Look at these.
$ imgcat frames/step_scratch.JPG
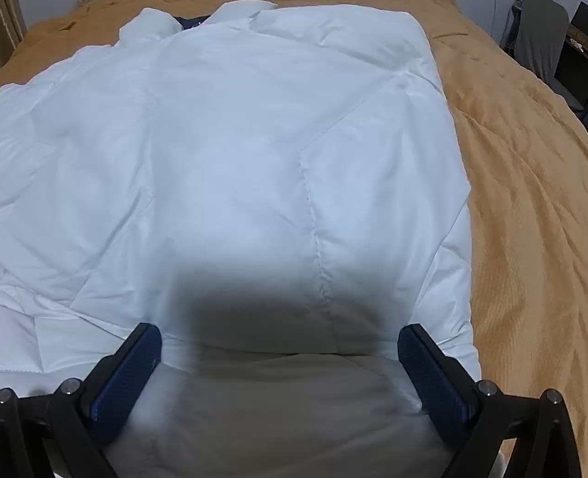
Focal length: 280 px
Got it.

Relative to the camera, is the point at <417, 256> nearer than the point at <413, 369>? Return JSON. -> {"value": false}
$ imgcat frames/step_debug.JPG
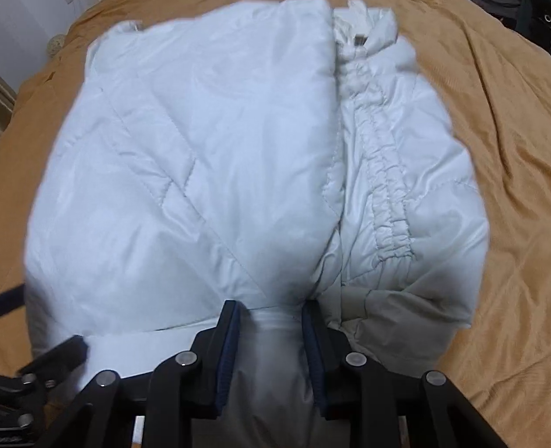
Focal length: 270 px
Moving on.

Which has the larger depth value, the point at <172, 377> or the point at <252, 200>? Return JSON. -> {"value": "point at <252, 200>"}
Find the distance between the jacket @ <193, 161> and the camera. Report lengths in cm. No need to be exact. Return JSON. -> {"value_cm": 13}
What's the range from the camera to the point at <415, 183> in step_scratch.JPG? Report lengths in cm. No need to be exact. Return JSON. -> {"value_cm": 12}
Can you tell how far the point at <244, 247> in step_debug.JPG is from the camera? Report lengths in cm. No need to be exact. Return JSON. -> {"value_cm": 12}
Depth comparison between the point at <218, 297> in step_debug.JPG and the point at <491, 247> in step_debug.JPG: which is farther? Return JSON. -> {"value": "point at <491, 247> in step_debug.JPG"}
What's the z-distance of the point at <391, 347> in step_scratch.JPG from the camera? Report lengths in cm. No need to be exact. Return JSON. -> {"value_cm": 11}
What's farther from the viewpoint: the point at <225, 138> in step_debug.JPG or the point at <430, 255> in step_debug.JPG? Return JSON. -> {"value": "point at <225, 138> in step_debug.JPG"}
